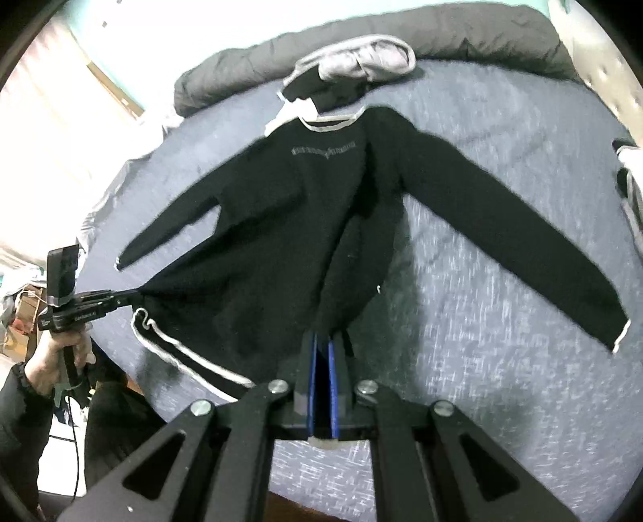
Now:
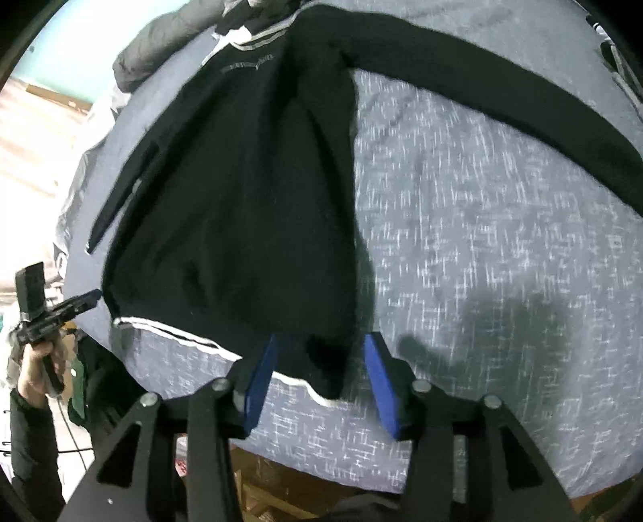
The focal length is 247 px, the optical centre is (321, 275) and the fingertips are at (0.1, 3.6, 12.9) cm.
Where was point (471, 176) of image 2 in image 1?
[476, 319]
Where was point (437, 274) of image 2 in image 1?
[438, 387]
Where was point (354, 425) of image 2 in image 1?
[364, 476]
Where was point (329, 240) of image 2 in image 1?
[370, 344]
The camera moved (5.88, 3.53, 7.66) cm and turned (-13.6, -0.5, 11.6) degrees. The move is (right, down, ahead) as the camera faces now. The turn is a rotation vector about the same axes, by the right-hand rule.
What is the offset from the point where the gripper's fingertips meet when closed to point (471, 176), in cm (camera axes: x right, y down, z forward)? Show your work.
Same point in image 1: (476, 319)
Lens distortion: too large to triangulate
Depth by eye ≈ 15.5 cm
Right of the camera ≈ 11.7 cm
Down from the camera ≈ -7.8 cm
Offset = (right, down, depth) - fingertips = (11.7, -7.8, 15.5) - (0.1, 3.6, 12.9) = (11.6, -11.4, 2.6) cm
If I closed now, would that point be between the fingertips? no
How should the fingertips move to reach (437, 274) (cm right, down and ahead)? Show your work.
Same point in image 1: (438, 387)
Lens distortion: too large to triangulate
Depth by eye ≈ 15.3 cm
Right of the camera ≈ 7.8 cm
Down from the camera ≈ -0.1 cm
Offset = (right, down, depth) - fingertips = (7.8, -0.1, 15.3) - (0.1, 3.6, 12.9) = (7.7, -3.7, 2.4) cm
If I closed now, would that point be between the fingertips? no
